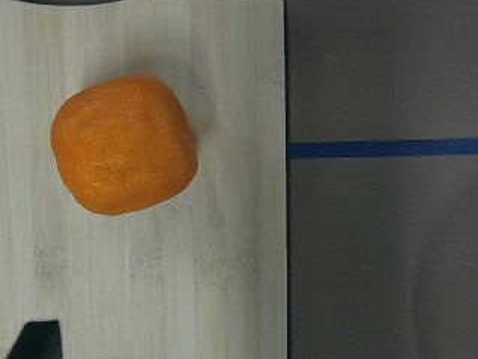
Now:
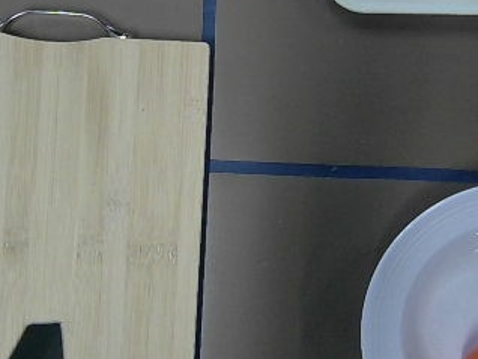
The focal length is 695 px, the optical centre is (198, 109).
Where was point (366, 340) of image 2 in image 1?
out of view
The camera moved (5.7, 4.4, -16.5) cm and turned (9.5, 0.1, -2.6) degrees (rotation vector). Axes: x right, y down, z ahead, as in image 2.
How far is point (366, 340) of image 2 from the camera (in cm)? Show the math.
In image 1: out of view, so can't triangulate
Depth ≈ 51.0 cm
